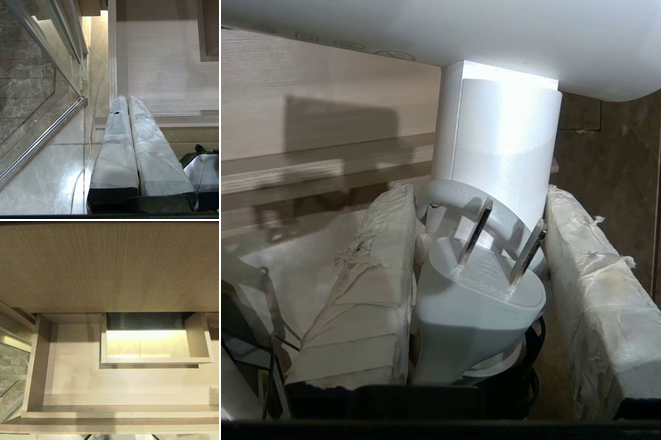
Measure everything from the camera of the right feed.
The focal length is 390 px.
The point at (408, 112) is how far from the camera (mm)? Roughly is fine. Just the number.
516

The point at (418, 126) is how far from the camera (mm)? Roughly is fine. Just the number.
530

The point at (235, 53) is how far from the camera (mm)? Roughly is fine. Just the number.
427

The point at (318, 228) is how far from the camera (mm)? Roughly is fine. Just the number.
700

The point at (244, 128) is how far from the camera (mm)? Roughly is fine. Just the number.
452

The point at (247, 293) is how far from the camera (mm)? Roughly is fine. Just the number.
713

